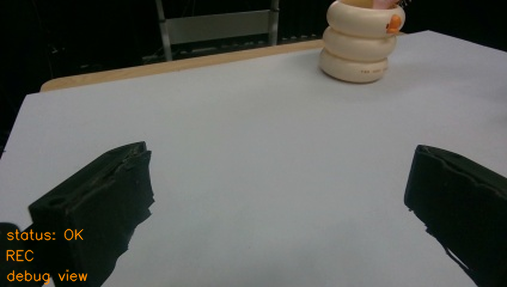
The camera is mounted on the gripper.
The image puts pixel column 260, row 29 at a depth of one thousand eight hundred twenty millimetres.
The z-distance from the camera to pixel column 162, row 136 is two hundred seventy-five millimetres.
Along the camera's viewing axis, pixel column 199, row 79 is three hundred eighty-five millimetres out.
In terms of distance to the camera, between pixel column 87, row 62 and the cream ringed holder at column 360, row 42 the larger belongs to pixel column 87, row 62.
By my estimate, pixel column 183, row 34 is one thousand six hundred fifty-seven millimetres from the camera.
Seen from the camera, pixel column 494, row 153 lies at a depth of two hundred sixty-four millimetres.
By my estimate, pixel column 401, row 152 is two hundred sixty-two millimetres from the camera.
